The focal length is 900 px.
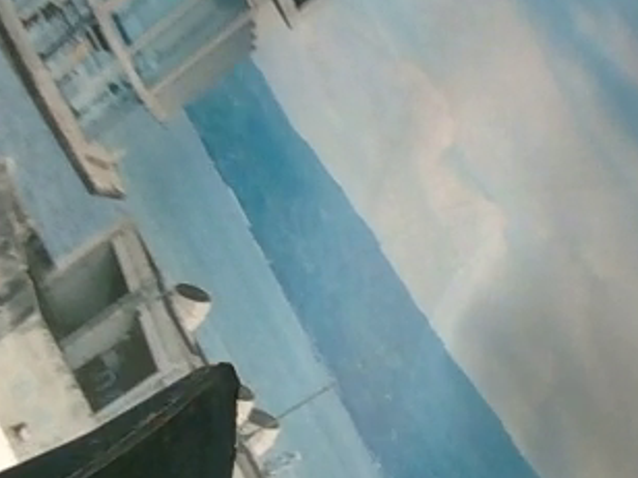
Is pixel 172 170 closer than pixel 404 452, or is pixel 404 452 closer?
pixel 404 452

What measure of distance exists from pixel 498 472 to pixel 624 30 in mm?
98

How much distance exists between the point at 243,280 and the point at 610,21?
0.341 feet

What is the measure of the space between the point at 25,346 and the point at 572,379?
14.9cm

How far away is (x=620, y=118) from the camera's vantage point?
0.579 feet

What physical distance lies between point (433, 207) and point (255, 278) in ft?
0.16

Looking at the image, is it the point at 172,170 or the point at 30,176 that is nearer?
the point at 172,170

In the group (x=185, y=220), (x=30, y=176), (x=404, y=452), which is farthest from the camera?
(x=30, y=176)

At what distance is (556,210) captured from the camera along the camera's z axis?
18.4 cm

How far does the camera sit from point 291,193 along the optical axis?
0.21m

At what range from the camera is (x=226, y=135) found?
0.22 meters

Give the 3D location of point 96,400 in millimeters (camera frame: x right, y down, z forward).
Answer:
(-56, 42, 244)

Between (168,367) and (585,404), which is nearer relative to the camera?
(585,404)

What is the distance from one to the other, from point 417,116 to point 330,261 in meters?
0.04

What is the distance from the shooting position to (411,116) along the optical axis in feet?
0.65

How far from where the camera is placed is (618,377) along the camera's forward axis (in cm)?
17.8

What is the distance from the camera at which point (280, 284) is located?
8.52 inches

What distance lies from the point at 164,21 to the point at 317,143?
0.168ft

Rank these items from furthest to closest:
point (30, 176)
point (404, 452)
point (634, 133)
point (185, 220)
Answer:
point (30, 176) > point (185, 220) > point (404, 452) > point (634, 133)

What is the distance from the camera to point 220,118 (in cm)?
22.3

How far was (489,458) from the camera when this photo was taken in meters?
0.19

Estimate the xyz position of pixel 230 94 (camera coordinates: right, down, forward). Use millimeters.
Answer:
(-20, -34, 221)

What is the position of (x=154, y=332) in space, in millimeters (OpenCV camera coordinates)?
(-40, 24, 234)
